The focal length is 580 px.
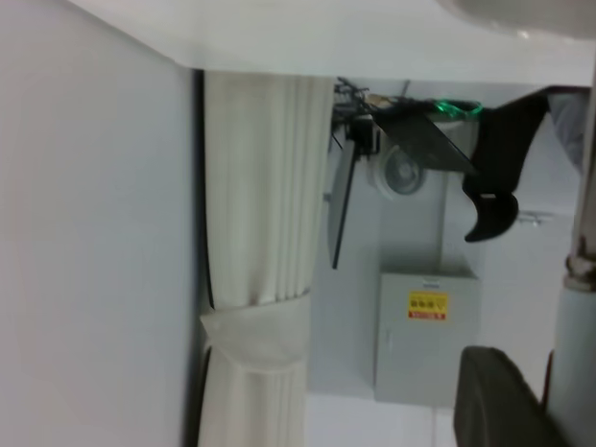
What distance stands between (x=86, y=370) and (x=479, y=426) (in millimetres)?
544

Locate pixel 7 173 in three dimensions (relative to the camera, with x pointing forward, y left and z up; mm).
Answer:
(427, 211, 37)

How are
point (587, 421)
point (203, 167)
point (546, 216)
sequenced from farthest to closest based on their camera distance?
point (546, 216) > point (203, 167) > point (587, 421)

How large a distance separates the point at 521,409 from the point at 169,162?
660 mm

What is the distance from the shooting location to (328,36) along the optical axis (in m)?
0.528

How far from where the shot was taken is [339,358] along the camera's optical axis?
303.9cm

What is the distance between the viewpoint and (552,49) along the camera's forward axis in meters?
0.516

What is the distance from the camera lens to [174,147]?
2.384ft

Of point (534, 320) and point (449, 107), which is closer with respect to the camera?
point (449, 107)

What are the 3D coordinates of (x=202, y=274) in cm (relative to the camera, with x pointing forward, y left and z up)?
(88.3, 14.6, -7.8)

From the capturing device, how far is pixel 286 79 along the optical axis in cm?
77.5

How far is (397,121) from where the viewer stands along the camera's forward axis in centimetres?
167.3

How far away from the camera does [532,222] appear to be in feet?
8.912

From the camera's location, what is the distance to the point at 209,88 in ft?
2.554

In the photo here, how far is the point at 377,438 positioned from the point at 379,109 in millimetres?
2049

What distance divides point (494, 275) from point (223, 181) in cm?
227.1

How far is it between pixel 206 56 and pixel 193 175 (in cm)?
19.4

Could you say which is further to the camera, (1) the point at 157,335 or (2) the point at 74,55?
(1) the point at 157,335

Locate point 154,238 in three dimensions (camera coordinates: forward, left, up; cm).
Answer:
(69.9, 17.1, -1.8)

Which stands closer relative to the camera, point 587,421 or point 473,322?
point 587,421

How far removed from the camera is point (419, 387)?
297.4 centimetres

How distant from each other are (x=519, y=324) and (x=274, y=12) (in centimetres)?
267.2

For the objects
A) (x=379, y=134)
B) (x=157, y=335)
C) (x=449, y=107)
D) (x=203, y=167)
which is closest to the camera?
(x=157, y=335)
